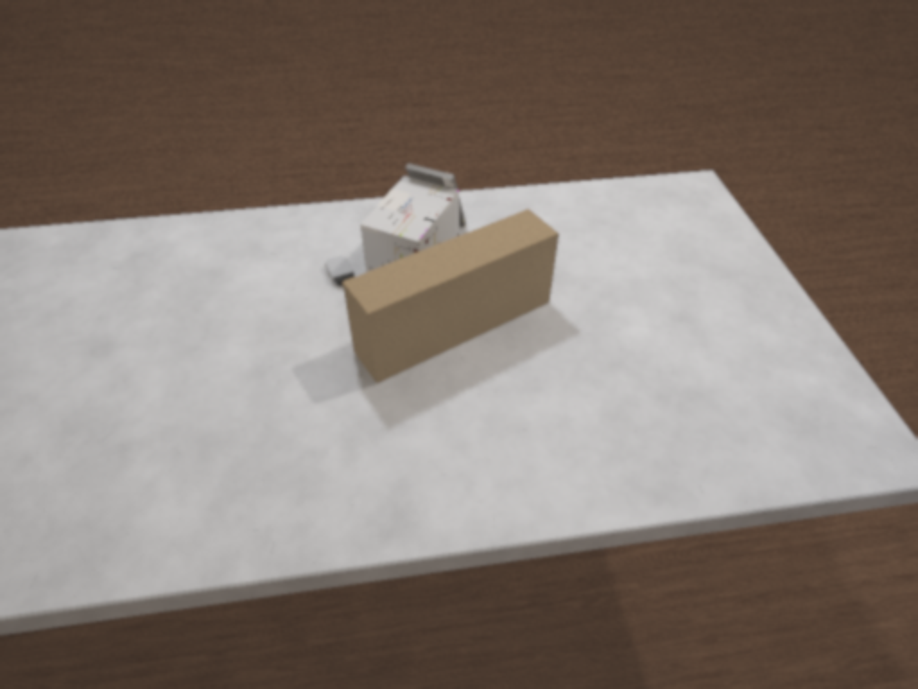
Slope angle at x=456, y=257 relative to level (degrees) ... 0
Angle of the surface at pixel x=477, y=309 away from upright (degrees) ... 0
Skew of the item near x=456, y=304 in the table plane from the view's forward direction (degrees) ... 57
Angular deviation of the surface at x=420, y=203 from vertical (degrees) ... 90
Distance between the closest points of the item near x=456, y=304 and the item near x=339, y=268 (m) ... 0.098
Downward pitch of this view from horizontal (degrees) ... 47
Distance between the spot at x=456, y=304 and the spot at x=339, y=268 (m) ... 0.188
